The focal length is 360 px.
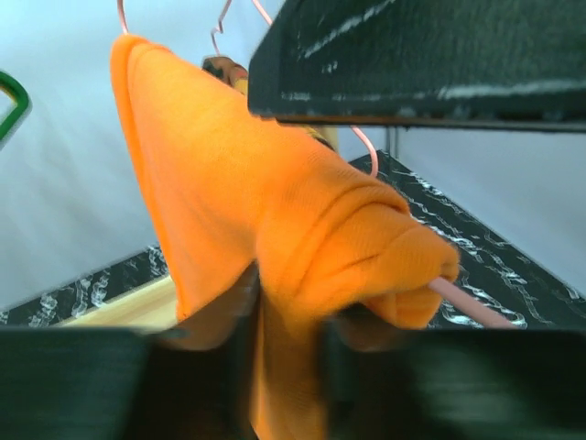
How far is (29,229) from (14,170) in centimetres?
12.5

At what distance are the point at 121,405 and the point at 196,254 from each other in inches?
6.02

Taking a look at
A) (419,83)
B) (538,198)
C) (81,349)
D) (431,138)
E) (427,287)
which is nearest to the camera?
(81,349)

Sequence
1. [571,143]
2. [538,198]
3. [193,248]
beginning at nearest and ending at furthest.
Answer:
1. [193,248]
2. [571,143]
3. [538,198]

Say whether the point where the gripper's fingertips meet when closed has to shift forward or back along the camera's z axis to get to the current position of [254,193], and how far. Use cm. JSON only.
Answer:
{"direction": "back", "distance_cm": 2.3}

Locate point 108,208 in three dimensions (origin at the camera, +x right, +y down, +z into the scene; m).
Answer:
(-0.368, -0.029, 0.703)

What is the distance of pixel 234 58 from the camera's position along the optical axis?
639 millimetres

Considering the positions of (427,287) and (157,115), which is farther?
(157,115)

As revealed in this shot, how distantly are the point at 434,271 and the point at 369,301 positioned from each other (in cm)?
2.0

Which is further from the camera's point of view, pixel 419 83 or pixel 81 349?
pixel 419 83

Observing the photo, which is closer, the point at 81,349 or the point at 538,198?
the point at 81,349

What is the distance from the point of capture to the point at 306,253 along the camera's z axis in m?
0.101

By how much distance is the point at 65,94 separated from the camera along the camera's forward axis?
562 mm

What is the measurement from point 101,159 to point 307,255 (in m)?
0.658

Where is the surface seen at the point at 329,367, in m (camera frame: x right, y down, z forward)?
(0.007, 0.031, 0.077)

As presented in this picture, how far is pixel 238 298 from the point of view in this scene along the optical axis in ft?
0.328

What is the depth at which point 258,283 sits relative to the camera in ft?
0.374

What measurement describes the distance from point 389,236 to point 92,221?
744 mm

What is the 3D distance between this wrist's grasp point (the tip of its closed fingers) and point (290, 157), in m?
0.049

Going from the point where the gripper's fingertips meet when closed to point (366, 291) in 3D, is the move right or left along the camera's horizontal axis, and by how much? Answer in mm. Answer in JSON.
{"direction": "right", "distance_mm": 21}

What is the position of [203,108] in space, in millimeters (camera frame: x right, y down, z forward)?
(-43, -54, 168)

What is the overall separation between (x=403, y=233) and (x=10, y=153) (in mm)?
698

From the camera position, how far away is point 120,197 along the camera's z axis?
0.701 meters

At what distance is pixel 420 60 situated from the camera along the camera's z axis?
0.053 meters

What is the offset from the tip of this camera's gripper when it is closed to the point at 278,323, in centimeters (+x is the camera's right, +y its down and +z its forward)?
(-0.3, 1.0, -4.6)

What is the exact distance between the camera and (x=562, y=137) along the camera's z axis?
1.622ft

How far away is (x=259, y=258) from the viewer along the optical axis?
0.114 meters
